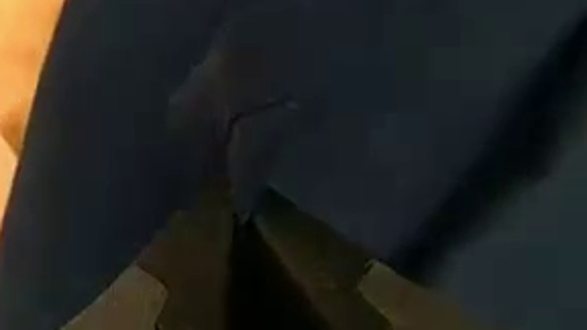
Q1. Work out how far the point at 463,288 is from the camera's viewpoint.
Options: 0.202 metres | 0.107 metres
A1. 0.202 metres

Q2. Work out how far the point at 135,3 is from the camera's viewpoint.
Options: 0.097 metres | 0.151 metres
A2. 0.151 metres

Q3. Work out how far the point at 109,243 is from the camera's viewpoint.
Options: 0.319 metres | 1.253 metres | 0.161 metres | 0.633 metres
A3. 0.161 metres

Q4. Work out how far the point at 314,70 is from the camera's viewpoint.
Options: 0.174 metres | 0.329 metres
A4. 0.174 metres

